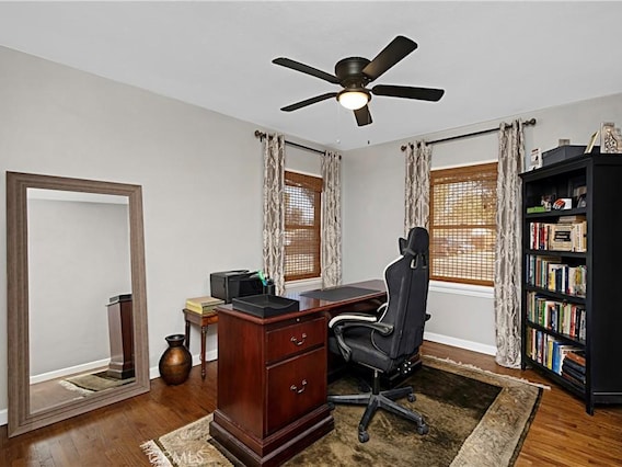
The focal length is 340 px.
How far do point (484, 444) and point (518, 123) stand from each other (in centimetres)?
308

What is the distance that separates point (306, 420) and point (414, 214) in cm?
292

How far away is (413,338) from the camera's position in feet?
7.69

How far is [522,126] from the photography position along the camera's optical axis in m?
3.49

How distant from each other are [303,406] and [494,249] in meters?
2.86

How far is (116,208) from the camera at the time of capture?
9.90 feet

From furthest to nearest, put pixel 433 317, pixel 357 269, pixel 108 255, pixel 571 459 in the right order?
pixel 357 269, pixel 433 317, pixel 108 255, pixel 571 459

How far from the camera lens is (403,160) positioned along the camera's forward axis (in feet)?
15.0

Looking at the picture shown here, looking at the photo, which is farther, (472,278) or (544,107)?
(472,278)

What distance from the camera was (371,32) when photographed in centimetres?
217

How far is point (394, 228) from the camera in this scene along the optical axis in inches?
184

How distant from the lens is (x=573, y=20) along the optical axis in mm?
2018

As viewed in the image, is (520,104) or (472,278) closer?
(520,104)

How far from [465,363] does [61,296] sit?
3776mm

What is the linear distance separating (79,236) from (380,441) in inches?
109

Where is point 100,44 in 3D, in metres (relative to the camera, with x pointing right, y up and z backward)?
(-1.48, 1.33, -2.44)

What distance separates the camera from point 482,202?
3913mm

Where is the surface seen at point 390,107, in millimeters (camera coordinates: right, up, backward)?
(841, 1320, -3512)

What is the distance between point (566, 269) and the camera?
2885 mm

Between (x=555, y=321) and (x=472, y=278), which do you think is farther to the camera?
(x=472, y=278)

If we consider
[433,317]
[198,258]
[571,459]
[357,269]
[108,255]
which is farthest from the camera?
[357,269]

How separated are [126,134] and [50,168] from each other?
0.66m

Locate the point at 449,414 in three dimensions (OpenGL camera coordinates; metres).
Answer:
(1.05, -1.37, -2.49)
